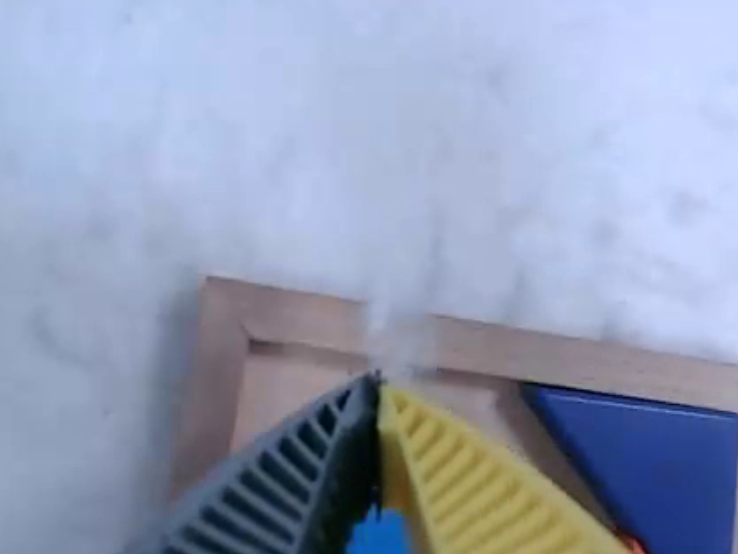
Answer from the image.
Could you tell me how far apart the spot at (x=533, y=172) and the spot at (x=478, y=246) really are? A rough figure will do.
2 cm
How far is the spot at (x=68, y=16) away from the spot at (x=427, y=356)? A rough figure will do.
8 cm
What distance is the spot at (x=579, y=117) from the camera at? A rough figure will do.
15 cm
